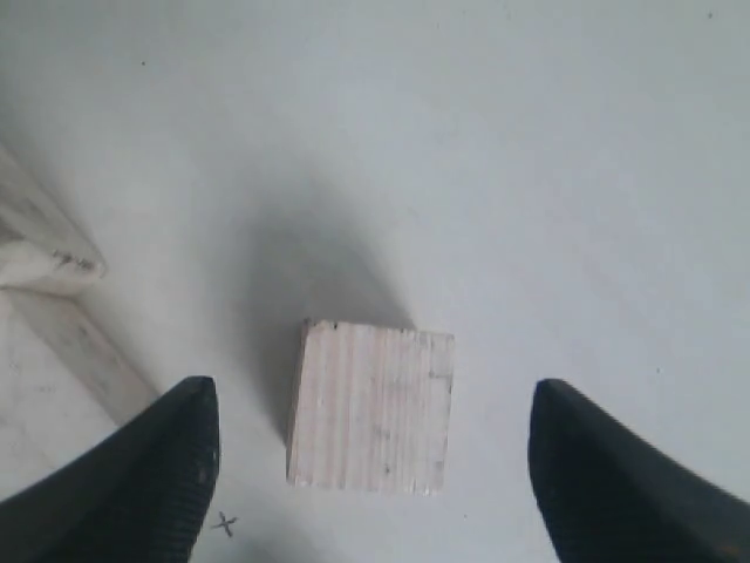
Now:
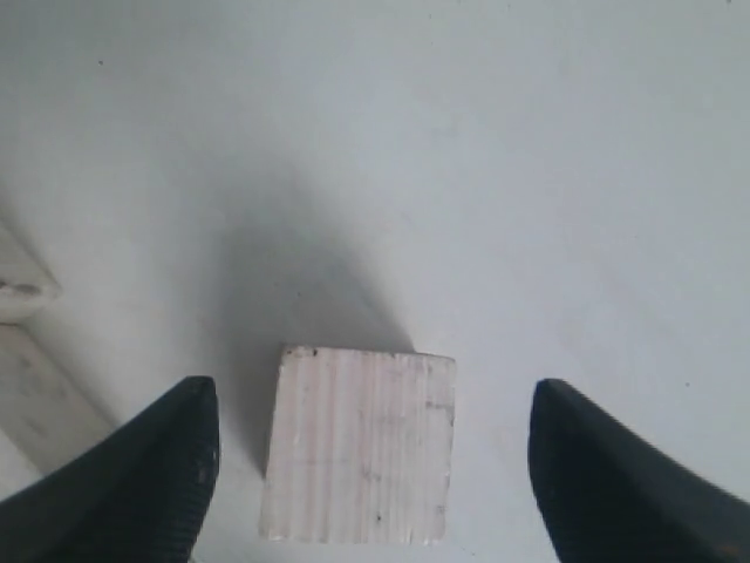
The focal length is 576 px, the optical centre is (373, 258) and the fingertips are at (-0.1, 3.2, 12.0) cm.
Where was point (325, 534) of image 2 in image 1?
[342, 482]
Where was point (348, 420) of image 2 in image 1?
[362, 385]
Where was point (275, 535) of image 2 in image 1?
[302, 481]
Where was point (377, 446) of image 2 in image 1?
[387, 408]
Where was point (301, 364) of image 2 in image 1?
[324, 335]
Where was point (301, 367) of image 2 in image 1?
[324, 338]
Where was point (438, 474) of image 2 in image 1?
[438, 434]
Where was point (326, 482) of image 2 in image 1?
[344, 438]
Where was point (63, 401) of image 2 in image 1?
[115, 366]
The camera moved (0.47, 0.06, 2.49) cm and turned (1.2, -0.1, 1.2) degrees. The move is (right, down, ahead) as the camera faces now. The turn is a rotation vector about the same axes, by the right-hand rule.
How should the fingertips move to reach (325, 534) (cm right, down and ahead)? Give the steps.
In image 1: (342, 482)
Lens distortion: small
Without the rotation = (342, 482) rotated by (-1.2, 0.1, -1.2) degrees = (348, 497)
Parallax in y = 497 − 534 = -37 px
Pixels from centre = 497 − 258 = 239 px
Depth = (focal length × move down − pixels from centre × move ahead) ÷ parallax = (576 × 0.06 − 239 × 2.49) ÷ (-37) = (34.56 − 595.11) ÷ (-37) = -560.55 ÷ (-37) = 15.1 cm
Right of the camera = (x − centre x) × depth ÷ focal length = (325 − 373) × 15.1 ÷ 576 = -1.3 cm
Down from the camera = (y − centre y) × depth ÷ focal length = (534 − 258) × 15.1 ÷ 576 = 7.2 cm
Offset = (right, down, depth) − fingertips = (-1.3, 7.2, 15.1) − (-0.1, 3.2, 12.0) = (-1.2, 4.0, 3.1) cm
Between the fingers? no
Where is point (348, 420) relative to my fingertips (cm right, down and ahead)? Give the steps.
In image 1: (362, 385)
Lens distortion: small
Without the rotation = (362, 385) rotated by (-1.2, 0.1, -1.2) degrees = (366, 398)
Parallax in y = 398 − 420 = -22 px
Pixels from centre = 398 − 258 = 140 px
Depth = (focal length × move down − pixels from centre × move ahead) ÷ parallax = (576 × 0.06 − 140 × 2.49) ÷ (-22) = (34.56 − 348.6) ÷ (-22) = -314.04 ÷ (-22) = 14.3 cm
Right of the camera = (x − centre x) × depth ÷ focal length = (348 − 373) × 14.3 ÷ 576 = -0.6 cm
Down from the camera = (y − centre y) × depth ÷ focal length = (420 − 258) × 14.3 ÷ 576 = 4.0 cm
Offset = (right, down, depth) − fingertips = (-0.6, 4.0, 14.3) − (-0.1, 3.2, 12.0) = (-0.5, 0.8, 2.3) cm
Between the fingers? no
